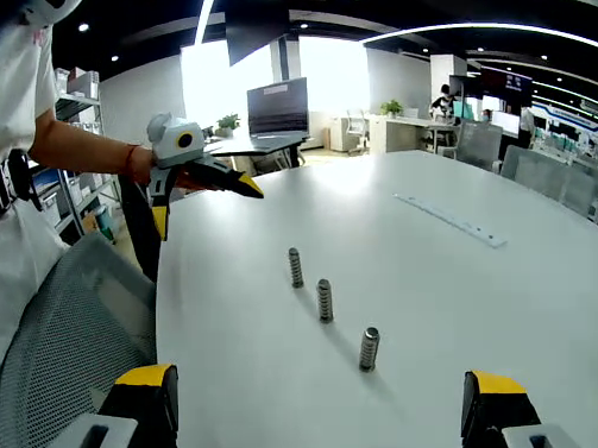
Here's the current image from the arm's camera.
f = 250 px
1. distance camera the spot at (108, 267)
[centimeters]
The spot at (108, 267) sits about 31.4 centimeters away.
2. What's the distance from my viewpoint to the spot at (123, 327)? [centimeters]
Maybe 26.8 centimeters.
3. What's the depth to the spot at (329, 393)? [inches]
It's roughly 7.7 inches from the lens.
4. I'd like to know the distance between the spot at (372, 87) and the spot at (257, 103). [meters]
4.569 meters
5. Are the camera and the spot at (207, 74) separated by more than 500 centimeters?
nope
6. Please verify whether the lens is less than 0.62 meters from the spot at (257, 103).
nope
